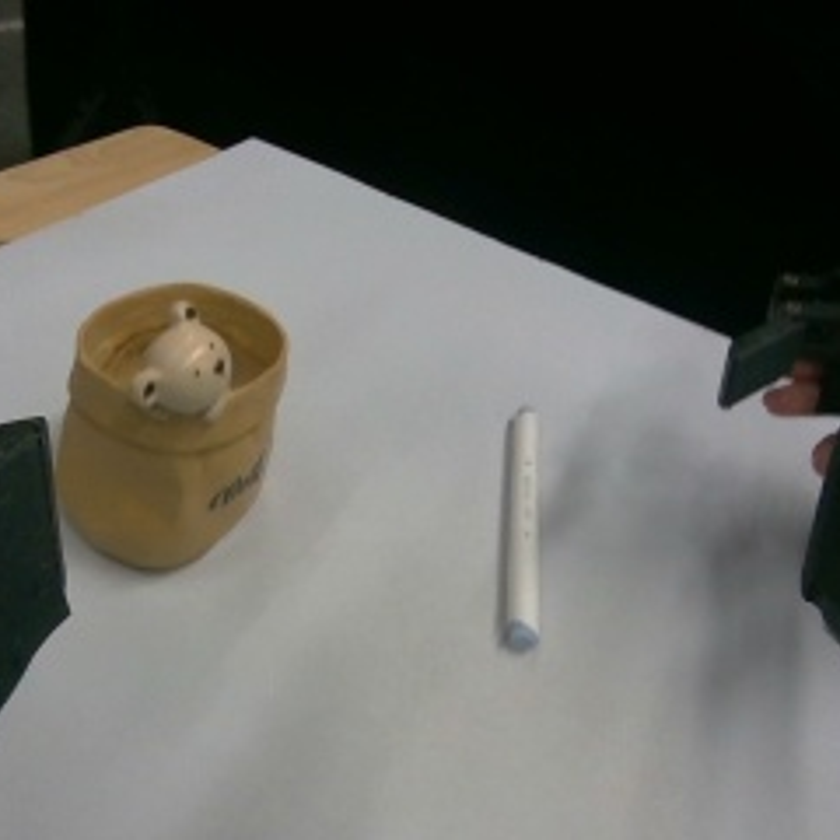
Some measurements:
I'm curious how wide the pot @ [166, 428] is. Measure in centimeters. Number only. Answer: 7
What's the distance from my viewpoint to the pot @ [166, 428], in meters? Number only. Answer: 0.24
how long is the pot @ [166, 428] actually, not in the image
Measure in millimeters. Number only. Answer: 109
